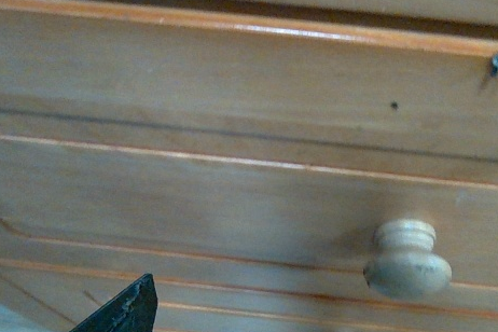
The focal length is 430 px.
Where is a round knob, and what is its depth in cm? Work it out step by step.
Position in the image: (406, 271)
Opposite edges: (389, 222), (416, 298)
Size in the image = sqrt((416 - 389)^2 + (298 - 222)^2) = 81 px
Real size: about 2.3 cm
Distance from the camera = focal length * real size / size in the image = 430 * 2.3 / 81 = 12.2 cm
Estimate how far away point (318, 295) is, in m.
0.188
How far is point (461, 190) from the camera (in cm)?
10.5
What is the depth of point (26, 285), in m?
0.220
